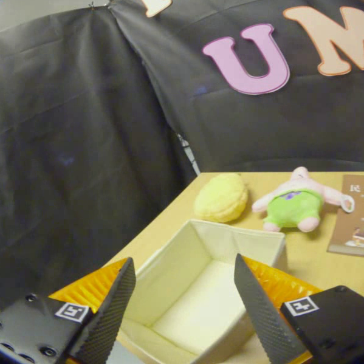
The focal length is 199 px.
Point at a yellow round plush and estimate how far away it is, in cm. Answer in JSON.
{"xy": [221, 198], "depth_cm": 53.1}
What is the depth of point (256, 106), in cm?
69.2
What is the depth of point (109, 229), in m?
0.761
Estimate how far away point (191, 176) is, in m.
1.087
